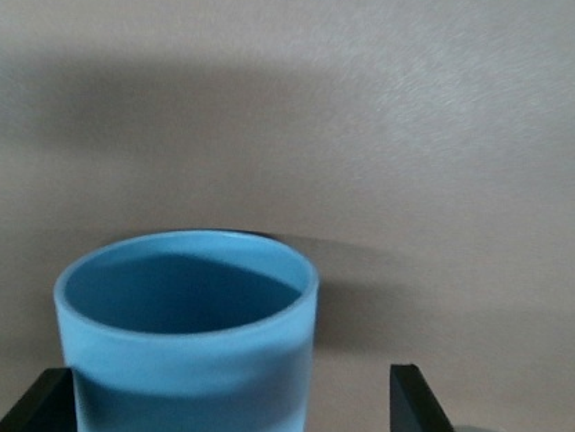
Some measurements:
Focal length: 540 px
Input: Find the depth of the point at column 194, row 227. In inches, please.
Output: Approximately 7.7 inches
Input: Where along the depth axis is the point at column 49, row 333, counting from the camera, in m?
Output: Approximately 0.203 metres
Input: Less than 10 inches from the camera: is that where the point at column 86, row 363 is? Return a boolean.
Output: True
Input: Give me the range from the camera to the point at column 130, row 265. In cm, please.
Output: Approximately 18.7 centimetres
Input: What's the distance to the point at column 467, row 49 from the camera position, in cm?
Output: Approximately 17.9 centimetres
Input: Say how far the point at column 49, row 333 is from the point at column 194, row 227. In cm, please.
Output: Approximately 7.0 centimetres
